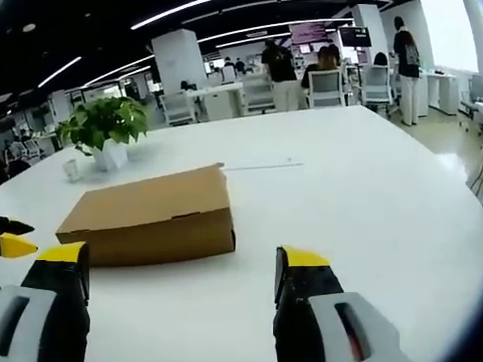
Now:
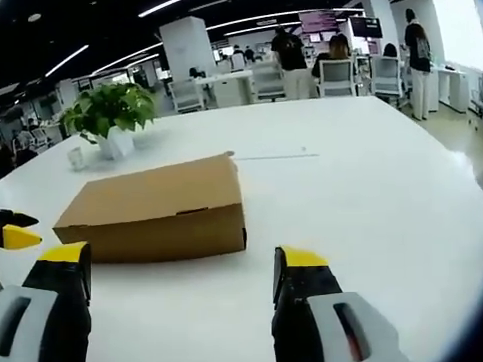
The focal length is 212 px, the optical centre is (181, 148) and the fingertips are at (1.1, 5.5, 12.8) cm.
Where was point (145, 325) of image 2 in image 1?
[142, 322]
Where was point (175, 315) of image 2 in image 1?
[171, 312]
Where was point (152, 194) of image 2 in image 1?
[148, 202]
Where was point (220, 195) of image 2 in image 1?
[211, 201]
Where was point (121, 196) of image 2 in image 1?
[119, 204]
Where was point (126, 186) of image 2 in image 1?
[121, 195]
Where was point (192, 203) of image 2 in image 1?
[185, 209]
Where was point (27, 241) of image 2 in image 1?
[23, 250]
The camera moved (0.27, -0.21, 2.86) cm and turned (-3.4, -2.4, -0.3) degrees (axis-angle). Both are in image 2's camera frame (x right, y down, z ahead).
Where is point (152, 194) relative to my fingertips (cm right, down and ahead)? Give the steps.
Match in image 1: (148, 202)
Lens distortion: small
Corrected for the turn = (148, 202) rotated by (3.4, 2.4, 0.3) degrees = (157, 188)
Parallax in y = 188 − 194 = -6 px, too small to triangulate
Estimated depth ≈ 31.3 cm
Right of the camera ≈ -4.4 cm
Down from the camera ≈ 7.0 cm
From the fingertips = (right, down, depth) − fingertips = (-4.4, 7.0, 31.3) − (1.1, 5.5, 12.8) = (-5.5, 1.5, 18.5) cm
Would the fingertips close on that exact spot? no
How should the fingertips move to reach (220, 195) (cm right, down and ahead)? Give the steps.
Match in image 1: (211, 201)
Lens distortion: small
Corrected for the turn = (211, 201) rotated by (3.4, 2.4, 0.3) degrees = (219, 188)
Parallax in y = 188 − 195 = -7 px, too small to triangulate
Estimated depth ≈ 26.3 cm
Right of the camera ≈ 5.0 cm
Down from the camera ≈ 6.0 cm
From the fingertips = (right, down, depth) − fingertips = (5.0, 6.0, 26.3) − (1.1, 5.5, 12.8) = (3.9, 0.5, 13.5) cm
Would the fingertips close on that exact spot? no
